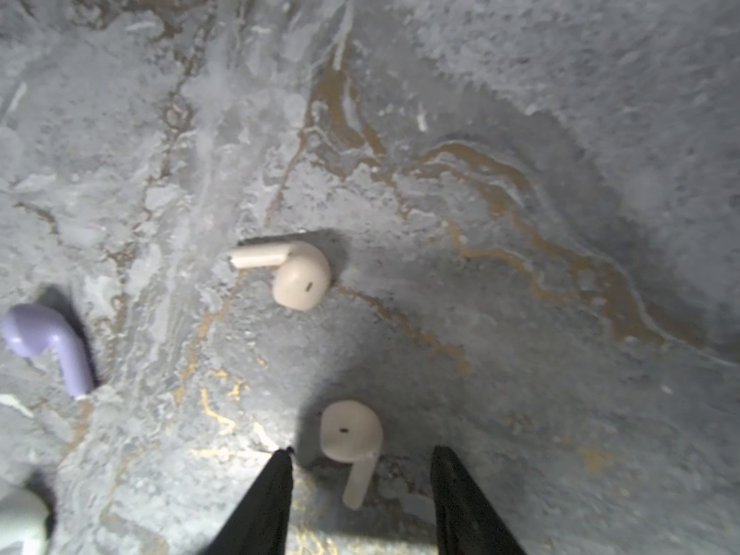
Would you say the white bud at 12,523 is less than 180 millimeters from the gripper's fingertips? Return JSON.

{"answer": true}

